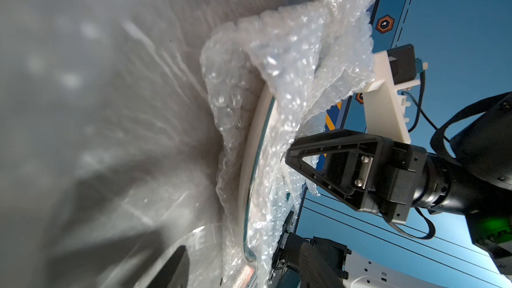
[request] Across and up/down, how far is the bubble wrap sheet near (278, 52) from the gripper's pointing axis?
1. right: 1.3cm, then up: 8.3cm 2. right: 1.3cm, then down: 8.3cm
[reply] 1. right: 1.3cm, then up: 8.3cm
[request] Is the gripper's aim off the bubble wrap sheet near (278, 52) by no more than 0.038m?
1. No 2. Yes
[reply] 1. No
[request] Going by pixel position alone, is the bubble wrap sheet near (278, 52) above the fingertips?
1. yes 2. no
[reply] 1. yes
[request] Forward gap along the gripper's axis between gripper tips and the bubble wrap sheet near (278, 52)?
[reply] 2.0cm.
